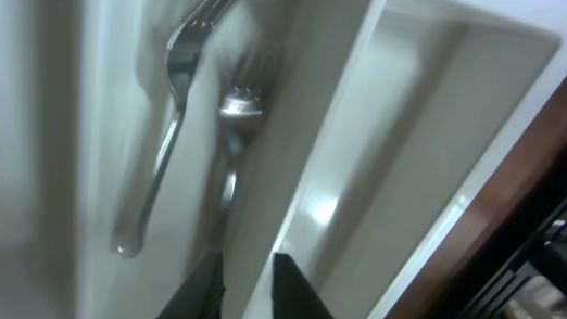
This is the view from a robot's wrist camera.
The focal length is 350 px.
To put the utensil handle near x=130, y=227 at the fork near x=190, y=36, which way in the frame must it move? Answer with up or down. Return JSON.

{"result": "up"}

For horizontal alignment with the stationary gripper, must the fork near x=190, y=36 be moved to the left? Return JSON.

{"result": false}

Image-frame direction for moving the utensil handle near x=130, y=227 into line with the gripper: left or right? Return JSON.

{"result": "right"}

